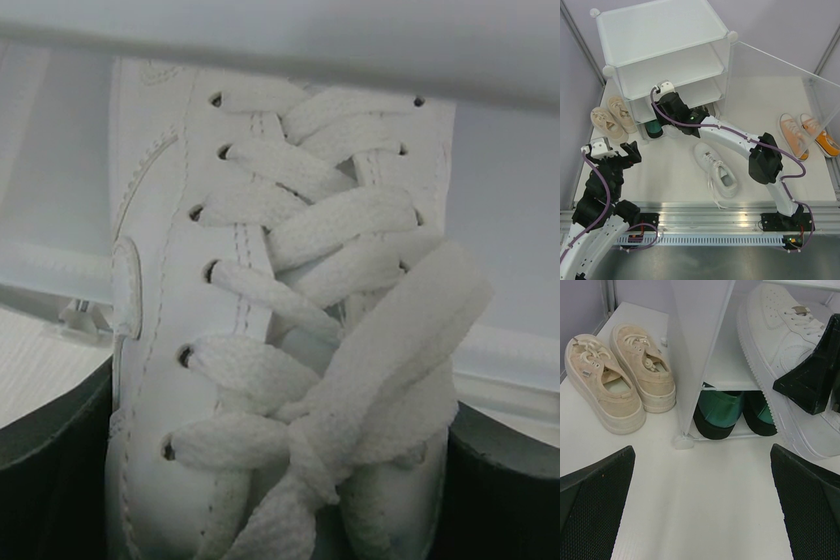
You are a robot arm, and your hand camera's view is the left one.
ok so the surface at 544,208 and the white shoe at 280,364, which one is further away from the camera in this shot
From the camera's viewpoint, the farther of the surface at 544,208 and the white shoe at 280,364 is the surface at 544,208.
What's the camera's distance to the surface at 96,151? A rough figure will do.
The distance between the lens and the surface at 96,151 is 198 mm.
What's the additional depth of the surface at 35,96 compared with the surface at 92,433? A rough figure will do.
The offset in depth of the surface at 35,96 relative to the surface at 92,433 is 112 mm.
Give the depth of the surface at 493,143 relative to the camera. A rough figure will do.
The estimated depth of the surface at 493,143 from the camera is 199 mm.
